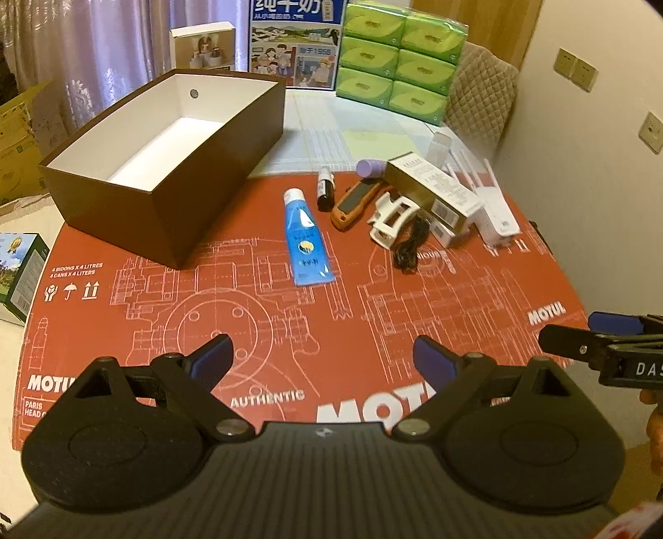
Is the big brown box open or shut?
The big brown box is open.
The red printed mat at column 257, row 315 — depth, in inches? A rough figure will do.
12 inches
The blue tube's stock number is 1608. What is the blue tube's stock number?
The blue tube's stock number is 1608.
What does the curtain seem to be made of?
Shiny fabric
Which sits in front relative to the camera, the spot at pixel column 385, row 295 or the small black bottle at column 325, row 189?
the spot at pixel column 385, row 295
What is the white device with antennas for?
Providing Wi-Fi
